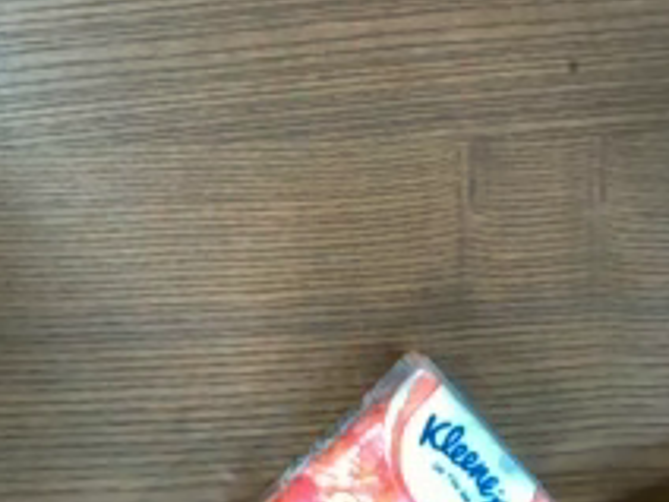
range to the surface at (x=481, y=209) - 27.5 centimetres
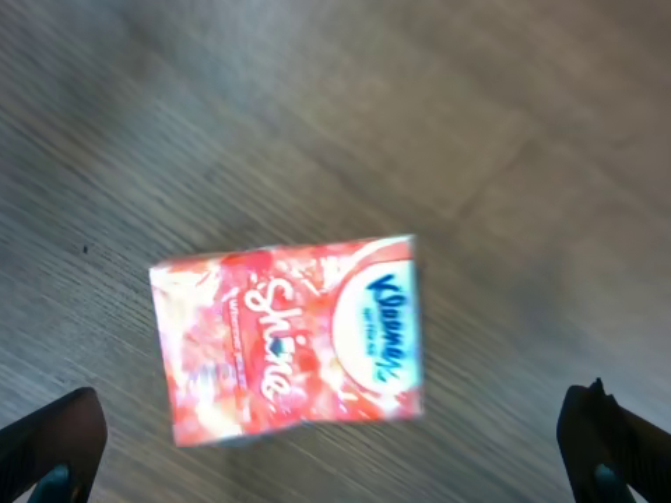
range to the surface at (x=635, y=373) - 16.4 centimetres
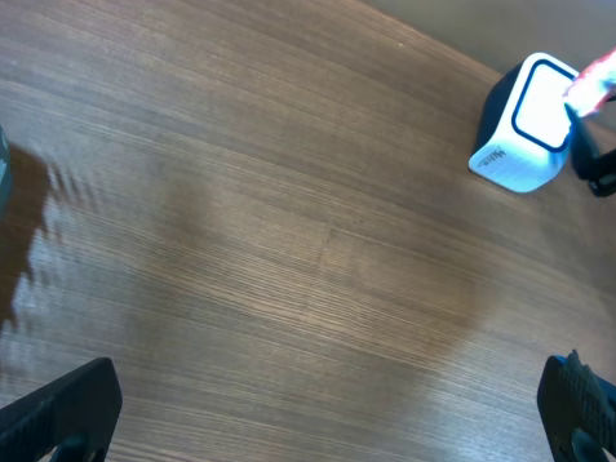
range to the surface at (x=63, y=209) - 35.4 centimetres
